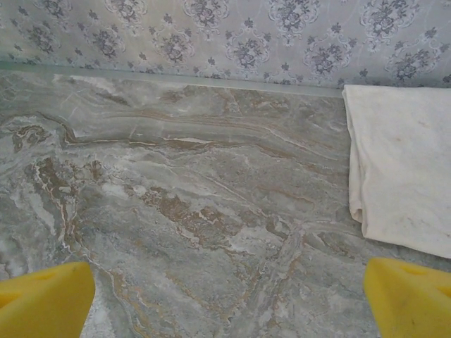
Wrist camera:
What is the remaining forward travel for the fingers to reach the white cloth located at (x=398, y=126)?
263 mm more.
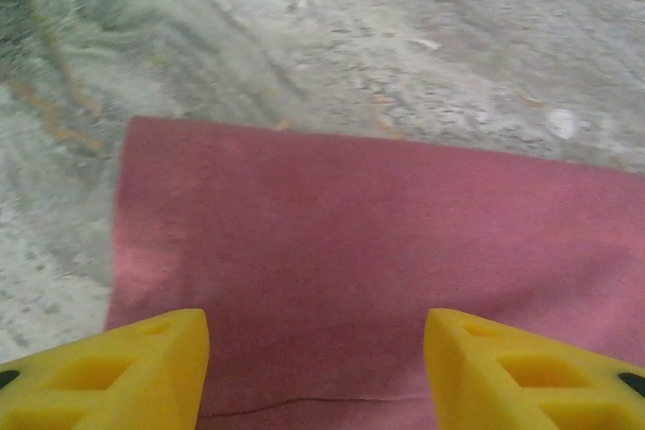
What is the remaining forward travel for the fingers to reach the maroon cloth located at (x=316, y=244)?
28 mm more.
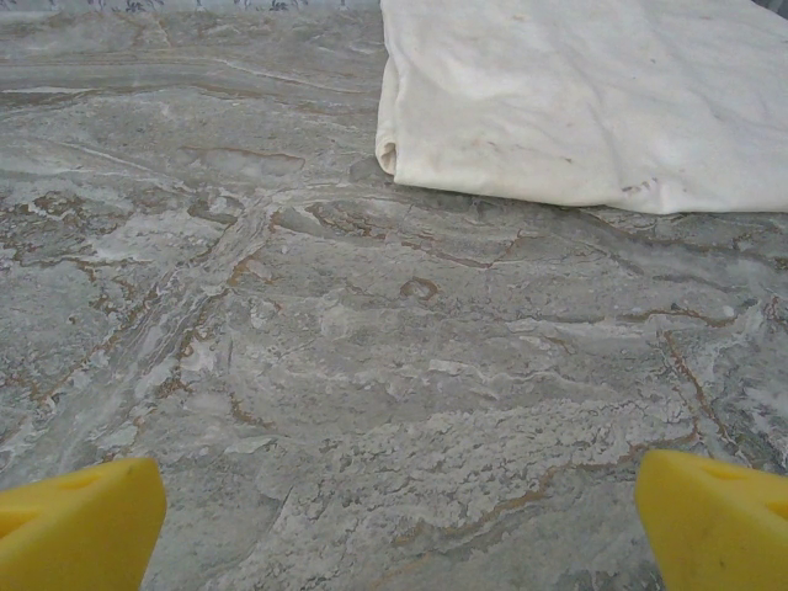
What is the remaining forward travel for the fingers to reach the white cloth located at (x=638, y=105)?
202 mm more.
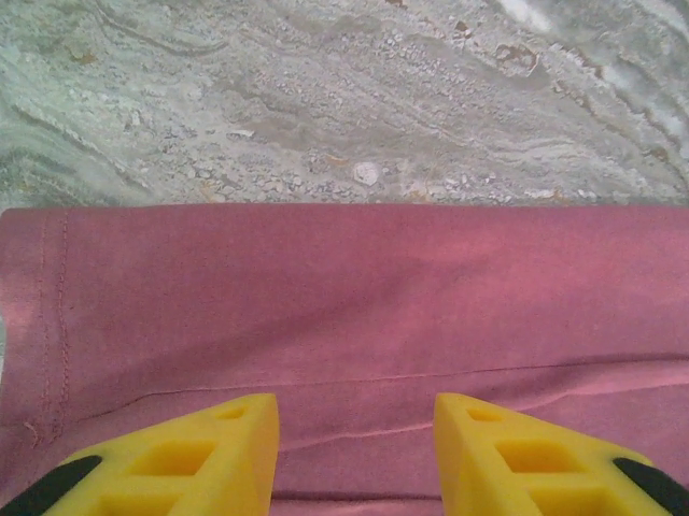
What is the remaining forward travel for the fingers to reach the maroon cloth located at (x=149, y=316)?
64 mm more.
